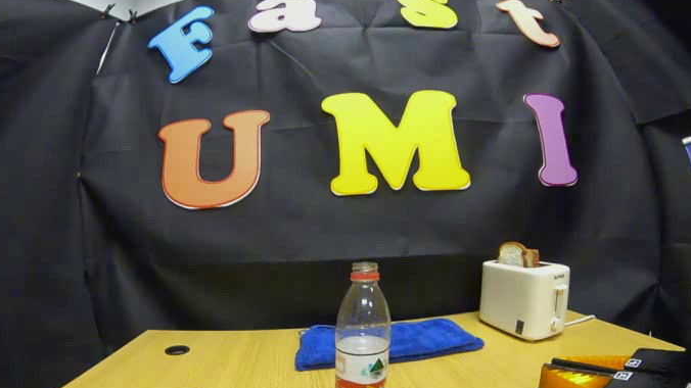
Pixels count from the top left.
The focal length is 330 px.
Prompt: I'd like to know the distance between the spot at pixel (123, 353) and the spot at pixel (172, 232). Measure in m.
Response: about 0.343 m

Prompt: Estimate the distance between the camera and the spot at pixel (227, 133). Measure in m.
Response: about 0.771 m

Prompt: is the spot at pixel (164, 365) closer than 0.17 m to the camera
Write 1 for yes and 0 for no.
Response: 0

Prompt: Please compute the straight-line distance between the spot at pixel (227, 133) and the spot at pixel (46, 75). Measure in m.
Response: about 0.596 m

Prompt: Distance, the spot at pixel (25, 203) to the spot at pixel (164, 365), in m?
Response: about 0.548 m

Prompt: For the spot at pixel (46, 75) and the spot at pixel (25, 203), whose distance to the camera is larger?
Response: the spot at pixel (46, 75)

